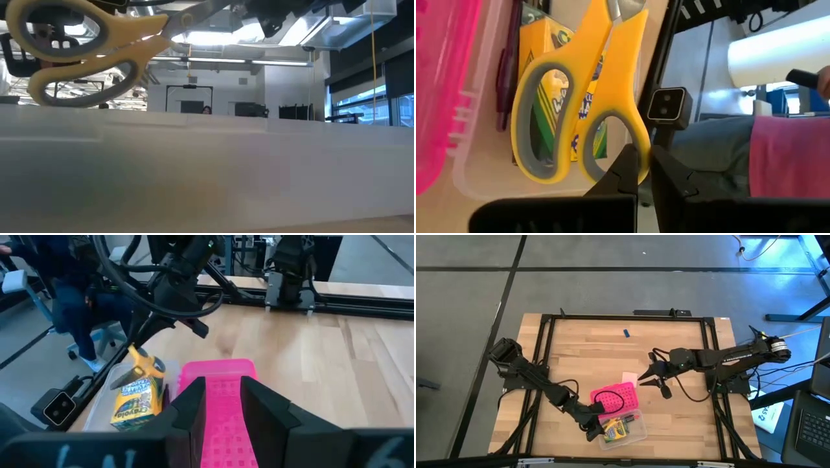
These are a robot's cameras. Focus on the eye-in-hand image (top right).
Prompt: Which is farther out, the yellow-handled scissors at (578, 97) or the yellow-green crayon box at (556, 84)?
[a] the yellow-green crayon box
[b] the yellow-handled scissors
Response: a

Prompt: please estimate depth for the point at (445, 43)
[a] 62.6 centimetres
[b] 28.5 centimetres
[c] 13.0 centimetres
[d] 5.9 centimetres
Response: c

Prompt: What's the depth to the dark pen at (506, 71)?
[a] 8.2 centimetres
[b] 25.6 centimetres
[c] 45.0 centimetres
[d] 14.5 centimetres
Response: d

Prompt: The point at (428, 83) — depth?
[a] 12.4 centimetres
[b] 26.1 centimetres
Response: a

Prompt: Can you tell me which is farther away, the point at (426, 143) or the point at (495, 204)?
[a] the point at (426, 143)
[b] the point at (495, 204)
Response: a

